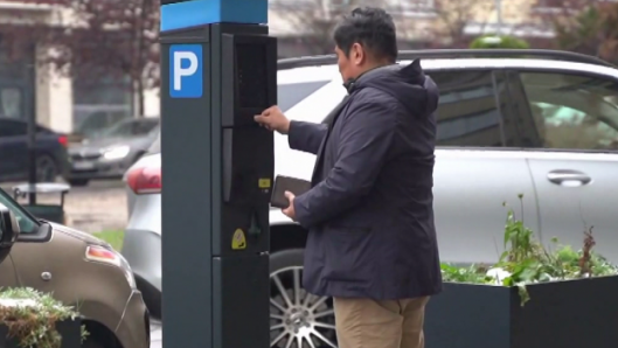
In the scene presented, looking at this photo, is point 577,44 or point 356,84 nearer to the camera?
point 356,84

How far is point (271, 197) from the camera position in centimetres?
644

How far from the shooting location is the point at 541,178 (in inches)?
383

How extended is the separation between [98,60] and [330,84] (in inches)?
1324

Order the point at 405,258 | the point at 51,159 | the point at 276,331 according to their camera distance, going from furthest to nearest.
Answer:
1. the point at 51,159
2. the point at 276,331
3. the point at 405,258

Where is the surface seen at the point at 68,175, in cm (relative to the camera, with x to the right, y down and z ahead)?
(-525, 4, 3742)

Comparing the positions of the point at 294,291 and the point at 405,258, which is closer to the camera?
the point at 405,258

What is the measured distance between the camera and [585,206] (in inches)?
386

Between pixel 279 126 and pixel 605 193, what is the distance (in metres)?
4.03

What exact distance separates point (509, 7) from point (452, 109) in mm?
46107

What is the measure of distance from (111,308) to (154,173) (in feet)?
8.43

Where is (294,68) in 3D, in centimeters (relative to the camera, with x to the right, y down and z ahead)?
(-8, -61, 991)

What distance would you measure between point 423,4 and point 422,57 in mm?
38992

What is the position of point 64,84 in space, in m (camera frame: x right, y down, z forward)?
(-6.62, -2.42, 46.51)

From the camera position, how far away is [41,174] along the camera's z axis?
3709 cm

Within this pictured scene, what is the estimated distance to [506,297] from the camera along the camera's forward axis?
284 inches

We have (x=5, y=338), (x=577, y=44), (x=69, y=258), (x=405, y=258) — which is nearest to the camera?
(x=5, y=338)

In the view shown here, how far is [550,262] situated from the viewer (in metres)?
7.71

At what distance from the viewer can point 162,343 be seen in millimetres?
6396

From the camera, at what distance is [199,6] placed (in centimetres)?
626

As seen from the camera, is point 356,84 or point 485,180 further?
point 485,180

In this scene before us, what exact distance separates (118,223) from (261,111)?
758 inches

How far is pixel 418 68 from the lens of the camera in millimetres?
6220
